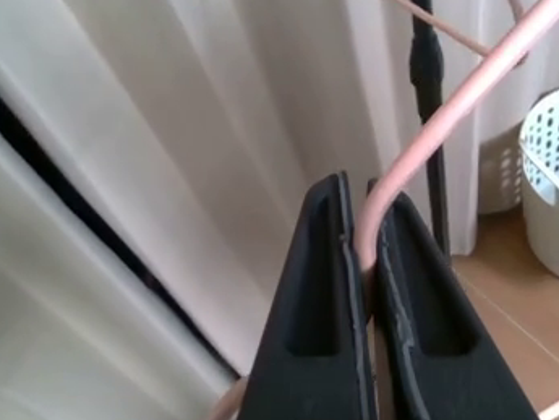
The z-distance from the camera to point (248, 287) is 91.2 centimeters.
The camera sees point (514, 308) at a depth of 116.2 centimeters.
Ranking point (180, 81) and point (146, 396) by depth, the farther comes out as point (146, 396).
By my estimate, point (153, 31) is 54.5 centimeters from the camera.
Point (196, 77) is at a depth of 59.5 centimeters.
From where the picture was taken, point (208, 307) is about 80.8 centimeters away.
